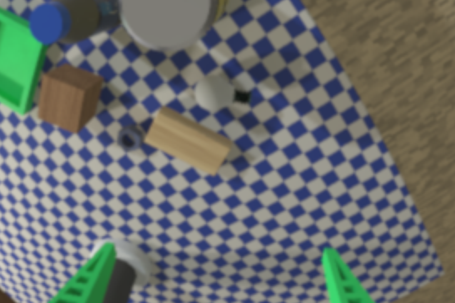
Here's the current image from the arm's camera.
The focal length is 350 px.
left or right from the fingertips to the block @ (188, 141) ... left
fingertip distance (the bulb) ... 20.2 centimeters
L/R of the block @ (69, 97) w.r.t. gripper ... left
